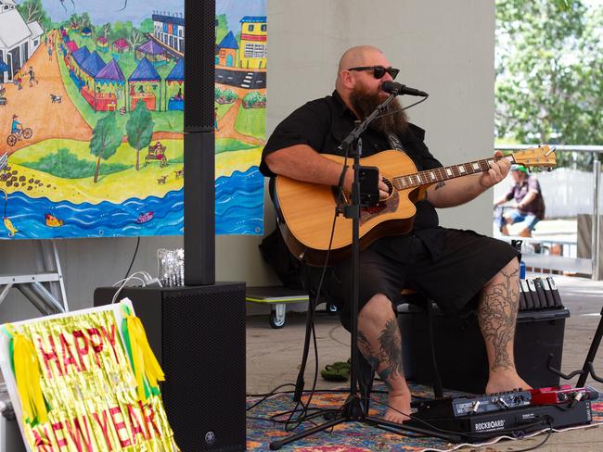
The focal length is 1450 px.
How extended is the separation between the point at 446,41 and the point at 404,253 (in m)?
4.99

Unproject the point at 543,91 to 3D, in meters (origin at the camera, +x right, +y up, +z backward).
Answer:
(7.08, 3.95, -42.56)

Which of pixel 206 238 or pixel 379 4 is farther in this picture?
pixel 379 4

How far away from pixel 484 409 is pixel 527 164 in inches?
54.5

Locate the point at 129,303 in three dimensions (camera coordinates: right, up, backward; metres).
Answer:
(-0.50, -0.22, -4.19)

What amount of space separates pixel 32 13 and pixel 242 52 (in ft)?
5.47

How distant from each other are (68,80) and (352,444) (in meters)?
3.30

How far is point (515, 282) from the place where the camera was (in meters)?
6.05

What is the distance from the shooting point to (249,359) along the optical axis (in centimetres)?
775

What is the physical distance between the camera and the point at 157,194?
322 inches

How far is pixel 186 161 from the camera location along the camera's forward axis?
4649 millimetres

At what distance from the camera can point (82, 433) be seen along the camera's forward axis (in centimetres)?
378

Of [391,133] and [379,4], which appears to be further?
[379,4]

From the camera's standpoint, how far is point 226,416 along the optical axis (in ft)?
15.2

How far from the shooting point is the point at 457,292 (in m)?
6.01

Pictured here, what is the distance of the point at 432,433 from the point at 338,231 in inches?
42.4

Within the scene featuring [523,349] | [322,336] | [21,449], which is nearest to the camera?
[21,449]

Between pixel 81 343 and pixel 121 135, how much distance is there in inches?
163

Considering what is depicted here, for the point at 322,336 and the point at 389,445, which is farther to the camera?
the point at 322,336

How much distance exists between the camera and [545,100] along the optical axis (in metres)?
42.5

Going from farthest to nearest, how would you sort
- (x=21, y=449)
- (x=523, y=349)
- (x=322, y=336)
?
(x=322, y=336), (x=523, y=349), (x=21, y=449)

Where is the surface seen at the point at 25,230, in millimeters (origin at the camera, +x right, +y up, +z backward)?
(-1403, -21, -7383)

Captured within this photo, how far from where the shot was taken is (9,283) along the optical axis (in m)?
7.71
